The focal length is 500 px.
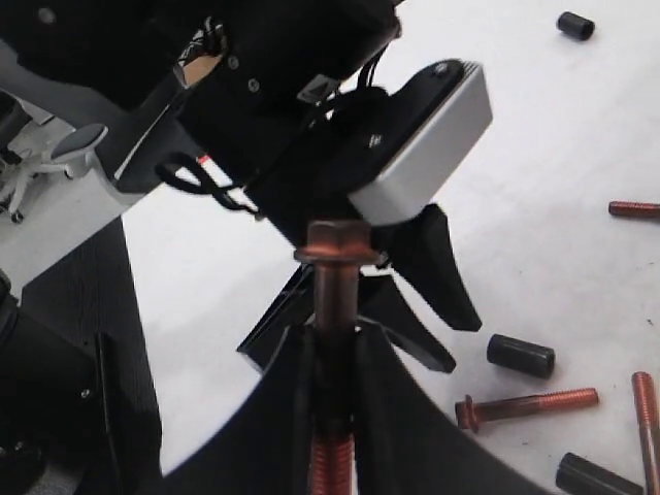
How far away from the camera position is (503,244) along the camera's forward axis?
35.1 centimetres

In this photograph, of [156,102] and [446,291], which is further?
[156,102]

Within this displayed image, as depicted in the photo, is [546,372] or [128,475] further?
[128,475]

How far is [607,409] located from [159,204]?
1.670 ft

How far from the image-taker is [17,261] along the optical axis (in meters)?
2.25

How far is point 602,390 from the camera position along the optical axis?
0.870ft

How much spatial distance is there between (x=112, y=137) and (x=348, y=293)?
1455 mm

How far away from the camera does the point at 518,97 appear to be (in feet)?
1.45

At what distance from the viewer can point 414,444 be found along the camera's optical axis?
71mm

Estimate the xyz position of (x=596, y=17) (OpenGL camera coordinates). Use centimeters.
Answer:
(23.7, 18.8, -46.2)

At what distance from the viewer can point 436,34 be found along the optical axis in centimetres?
56.8

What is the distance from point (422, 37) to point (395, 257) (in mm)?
432

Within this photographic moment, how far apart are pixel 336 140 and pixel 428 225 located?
0.171ft

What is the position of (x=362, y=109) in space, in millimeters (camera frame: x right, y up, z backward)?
(11, 48, -214)

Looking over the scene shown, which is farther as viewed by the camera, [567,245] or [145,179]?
[145,179]

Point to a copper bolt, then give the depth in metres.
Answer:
[333, 295], 0.104 metres

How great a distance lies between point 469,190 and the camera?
0.40 m

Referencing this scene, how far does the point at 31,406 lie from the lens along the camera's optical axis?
404 mm
